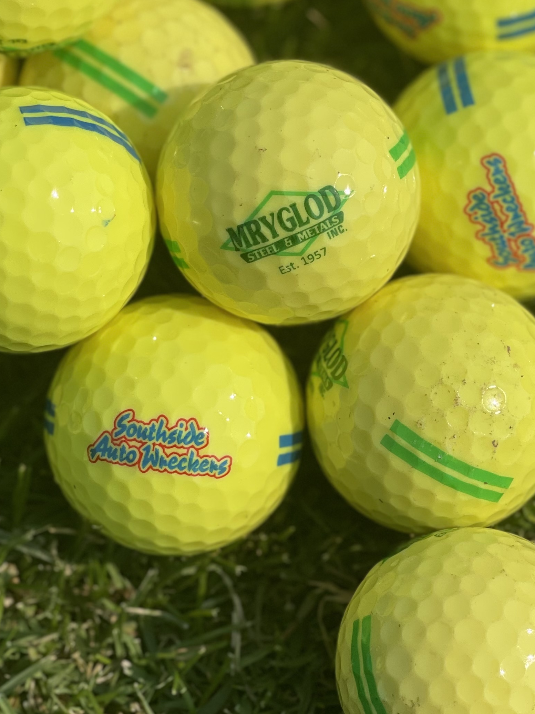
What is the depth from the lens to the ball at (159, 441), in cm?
42.4
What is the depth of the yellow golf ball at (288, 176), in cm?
41.4
